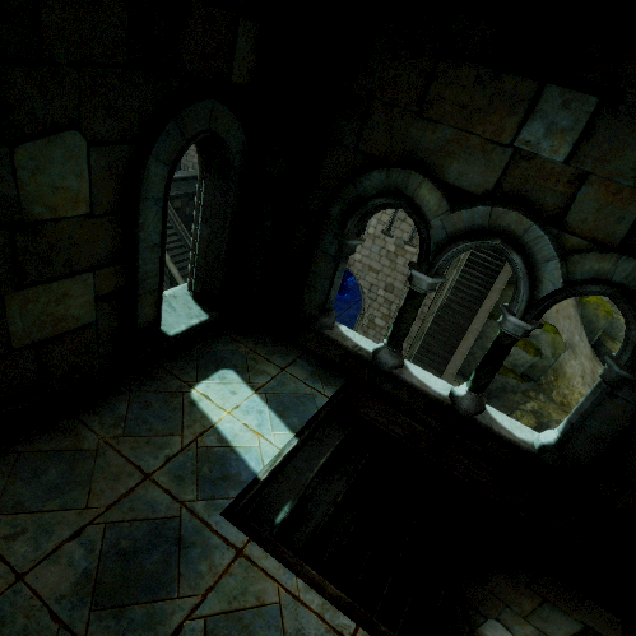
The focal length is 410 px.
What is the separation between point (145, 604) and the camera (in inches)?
98.3

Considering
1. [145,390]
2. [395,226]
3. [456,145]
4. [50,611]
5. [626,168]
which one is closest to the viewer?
[50,611]

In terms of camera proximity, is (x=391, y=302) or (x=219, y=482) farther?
(x=391, y=302)

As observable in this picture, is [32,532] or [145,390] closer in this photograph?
[32,532]

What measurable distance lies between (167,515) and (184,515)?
12 cm

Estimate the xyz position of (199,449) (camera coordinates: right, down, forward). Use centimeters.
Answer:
(-103, 115, 352)

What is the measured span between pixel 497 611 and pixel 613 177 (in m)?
5.05

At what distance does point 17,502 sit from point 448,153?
426 centimetres

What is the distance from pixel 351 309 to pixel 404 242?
9.59 metres

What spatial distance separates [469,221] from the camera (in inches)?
143

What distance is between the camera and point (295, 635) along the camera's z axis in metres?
2.56

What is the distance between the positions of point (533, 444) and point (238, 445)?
2.98m

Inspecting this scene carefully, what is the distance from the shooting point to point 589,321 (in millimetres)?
23745

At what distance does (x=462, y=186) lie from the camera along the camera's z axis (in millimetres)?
3593

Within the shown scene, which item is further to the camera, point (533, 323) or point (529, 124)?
point (533, 323)

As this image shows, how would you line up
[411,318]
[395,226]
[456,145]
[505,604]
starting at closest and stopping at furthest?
1. [456,145]
2. [411,318]
3. [505,604]
4. [395,226]

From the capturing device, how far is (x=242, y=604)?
263cm

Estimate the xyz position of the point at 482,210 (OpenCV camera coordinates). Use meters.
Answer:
(1.42, -0.92, 3.54)

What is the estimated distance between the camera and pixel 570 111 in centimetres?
304

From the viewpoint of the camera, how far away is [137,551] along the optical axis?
2.74 meters

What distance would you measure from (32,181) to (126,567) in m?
2.50

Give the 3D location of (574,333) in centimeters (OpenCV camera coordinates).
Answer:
(1409, 86, 2232)

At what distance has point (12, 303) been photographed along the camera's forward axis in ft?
8.92
